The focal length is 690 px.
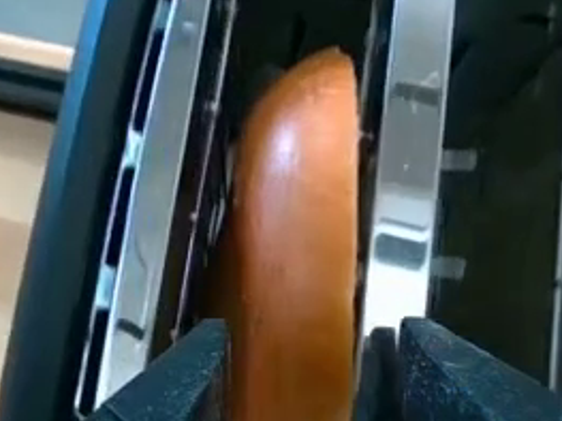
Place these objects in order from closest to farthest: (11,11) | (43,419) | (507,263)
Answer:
1. (43,419)
2. (507,263)
3. (11,11)

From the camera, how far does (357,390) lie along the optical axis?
11.7 cm

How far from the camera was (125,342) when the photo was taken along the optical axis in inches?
4.66

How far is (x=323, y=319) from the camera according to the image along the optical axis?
0.115 metres

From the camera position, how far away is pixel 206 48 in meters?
0.135

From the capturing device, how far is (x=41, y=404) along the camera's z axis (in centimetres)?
11.6

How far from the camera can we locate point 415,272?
123 mm

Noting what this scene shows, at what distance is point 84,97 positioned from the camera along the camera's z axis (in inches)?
5.09

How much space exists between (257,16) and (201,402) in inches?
4.20

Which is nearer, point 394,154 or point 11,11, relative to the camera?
point 394,154

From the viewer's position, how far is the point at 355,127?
128 millimetres

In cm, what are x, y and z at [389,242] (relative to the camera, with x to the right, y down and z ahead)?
(1.9, 0.6, 12.4)

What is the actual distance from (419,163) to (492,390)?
0.181 feet

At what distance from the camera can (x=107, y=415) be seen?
7.2cm

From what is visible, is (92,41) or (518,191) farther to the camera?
(518,191)

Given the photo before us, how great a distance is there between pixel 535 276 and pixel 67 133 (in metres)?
0.104

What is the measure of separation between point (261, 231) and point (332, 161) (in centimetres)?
1.7

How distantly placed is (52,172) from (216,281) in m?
0.036

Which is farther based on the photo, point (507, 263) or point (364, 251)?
point (507, 263)

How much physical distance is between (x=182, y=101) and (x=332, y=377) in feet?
0.184

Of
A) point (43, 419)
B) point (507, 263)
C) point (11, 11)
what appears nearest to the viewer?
point (43, 419)

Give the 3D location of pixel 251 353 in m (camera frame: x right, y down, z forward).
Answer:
(-0.005, 0.024, 0.117)

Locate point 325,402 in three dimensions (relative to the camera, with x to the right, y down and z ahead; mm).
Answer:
(7, 31, 114)
